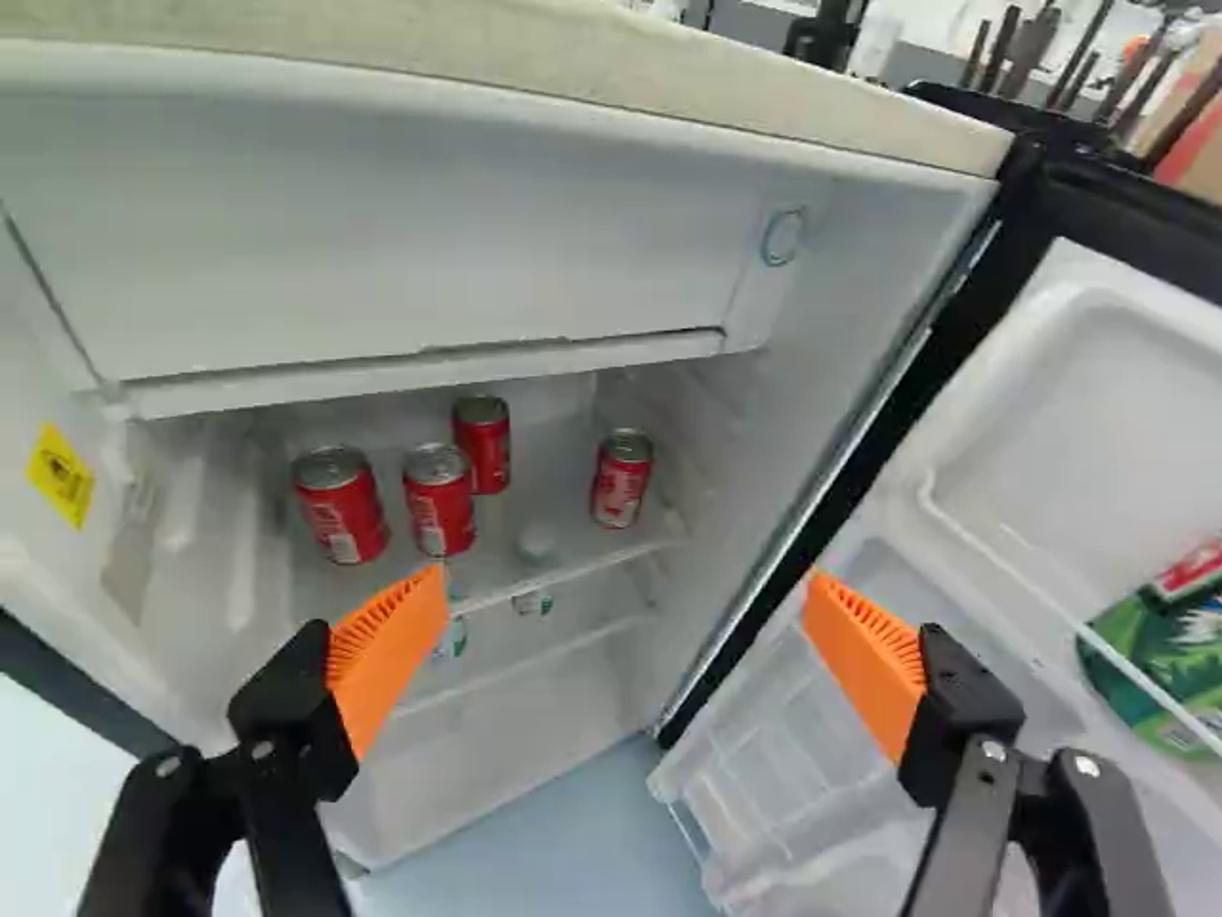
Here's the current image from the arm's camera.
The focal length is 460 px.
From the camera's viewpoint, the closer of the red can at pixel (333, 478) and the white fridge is the white fridge.
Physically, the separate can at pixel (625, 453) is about 4.3 inches in length.
